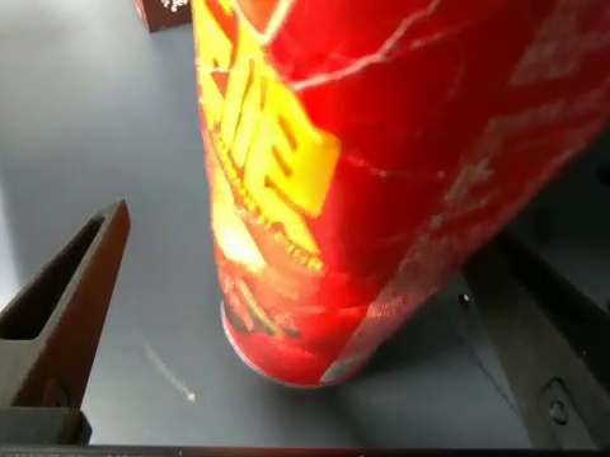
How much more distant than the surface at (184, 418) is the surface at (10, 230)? 3.6 cm
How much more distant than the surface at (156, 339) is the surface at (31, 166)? 4.0 cm
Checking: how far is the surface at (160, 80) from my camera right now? 25.0 cm
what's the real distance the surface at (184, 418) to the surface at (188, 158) 13.2 cm
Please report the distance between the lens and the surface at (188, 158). 22.5 cm
